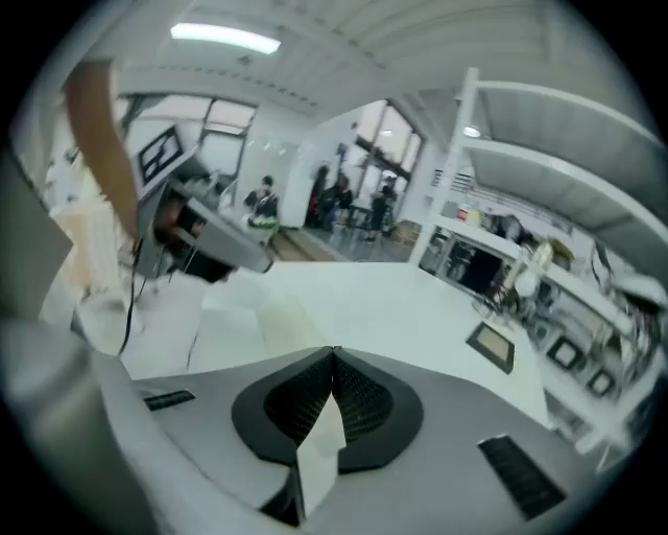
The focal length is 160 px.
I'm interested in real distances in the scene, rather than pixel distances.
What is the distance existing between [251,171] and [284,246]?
1454 millimetres

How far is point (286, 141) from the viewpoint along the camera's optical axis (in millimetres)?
2318

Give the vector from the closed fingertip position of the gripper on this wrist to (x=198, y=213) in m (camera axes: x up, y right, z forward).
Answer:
(0.103, -0.118, 0.009)

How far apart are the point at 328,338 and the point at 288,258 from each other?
205.1cm

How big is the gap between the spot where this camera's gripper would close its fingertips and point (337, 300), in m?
0.191

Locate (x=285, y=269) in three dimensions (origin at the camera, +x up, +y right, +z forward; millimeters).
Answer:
(-2, -111, 354)

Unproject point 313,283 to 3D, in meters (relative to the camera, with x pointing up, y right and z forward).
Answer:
(-0.033, -0.043, 0.330)

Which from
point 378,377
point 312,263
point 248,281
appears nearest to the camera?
point 378,377

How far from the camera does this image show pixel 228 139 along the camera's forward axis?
2.272 metres

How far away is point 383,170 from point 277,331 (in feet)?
17.452

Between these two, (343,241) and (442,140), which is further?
(442,140)

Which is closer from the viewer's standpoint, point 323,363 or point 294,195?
point 323,363

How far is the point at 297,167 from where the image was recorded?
8.746ft

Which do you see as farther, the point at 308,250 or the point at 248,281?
the point at 308,250

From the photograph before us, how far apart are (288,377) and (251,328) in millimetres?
145

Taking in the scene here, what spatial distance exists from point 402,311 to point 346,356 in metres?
0.263

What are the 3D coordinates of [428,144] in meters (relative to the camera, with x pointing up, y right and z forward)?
(4.328, 3.315, 4.205)

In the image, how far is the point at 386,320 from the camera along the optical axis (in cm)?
27.3

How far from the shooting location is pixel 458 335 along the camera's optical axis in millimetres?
263

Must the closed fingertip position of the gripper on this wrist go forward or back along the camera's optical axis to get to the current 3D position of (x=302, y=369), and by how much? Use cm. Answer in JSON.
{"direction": "back", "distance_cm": 3.3}

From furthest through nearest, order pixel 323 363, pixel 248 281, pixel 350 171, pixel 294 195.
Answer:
pixel 350 171, pixel 294 195, pixel 248 281, pixel 323 363

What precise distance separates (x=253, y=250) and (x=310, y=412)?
14.5cm

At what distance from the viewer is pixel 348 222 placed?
422.2 centimetres

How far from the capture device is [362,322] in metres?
0.254

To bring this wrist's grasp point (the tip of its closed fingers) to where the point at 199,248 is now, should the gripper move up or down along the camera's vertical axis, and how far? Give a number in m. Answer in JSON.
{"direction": "up", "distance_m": 0.072}

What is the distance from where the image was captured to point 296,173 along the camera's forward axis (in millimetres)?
2716

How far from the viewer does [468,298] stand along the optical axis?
0.503 meters
